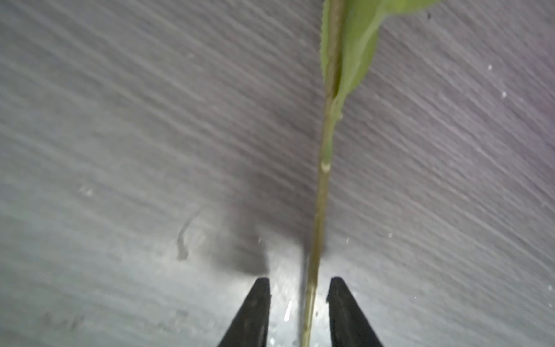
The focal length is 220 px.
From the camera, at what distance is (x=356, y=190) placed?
99 millimetres

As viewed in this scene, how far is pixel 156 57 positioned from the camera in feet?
0.278

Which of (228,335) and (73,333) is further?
(73,333)

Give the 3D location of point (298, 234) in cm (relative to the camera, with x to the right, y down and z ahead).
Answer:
(1.0, 2.7, 10.2)

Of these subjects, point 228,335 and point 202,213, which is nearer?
point 228,335

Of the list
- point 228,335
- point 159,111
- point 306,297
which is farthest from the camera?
point 306,297

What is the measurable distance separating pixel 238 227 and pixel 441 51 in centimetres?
11.6

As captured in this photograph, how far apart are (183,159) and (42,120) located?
50mm

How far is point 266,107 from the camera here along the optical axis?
0.090 meters

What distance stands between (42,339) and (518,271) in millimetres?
240

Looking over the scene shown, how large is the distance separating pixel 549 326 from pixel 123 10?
0.274 m

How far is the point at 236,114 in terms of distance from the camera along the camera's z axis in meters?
0.090

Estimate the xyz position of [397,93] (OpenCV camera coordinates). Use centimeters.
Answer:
(5.3, -3.3, 9.1)

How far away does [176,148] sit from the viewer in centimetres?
9.1

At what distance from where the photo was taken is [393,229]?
105 mm

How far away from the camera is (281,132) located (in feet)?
0.303

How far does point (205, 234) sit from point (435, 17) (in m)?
0.132

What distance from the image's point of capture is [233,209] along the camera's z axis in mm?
98

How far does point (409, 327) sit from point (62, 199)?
0.175 metres

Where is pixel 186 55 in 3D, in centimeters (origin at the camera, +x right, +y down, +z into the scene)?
(-3.4, -4.2, 8.5)

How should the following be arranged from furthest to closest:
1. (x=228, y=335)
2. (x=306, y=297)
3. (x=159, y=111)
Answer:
(x=306, y=297)
(x=159, y=111)
(x=228, y=335)

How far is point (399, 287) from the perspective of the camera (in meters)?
0.112

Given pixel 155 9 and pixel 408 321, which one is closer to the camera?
pixel 155 9
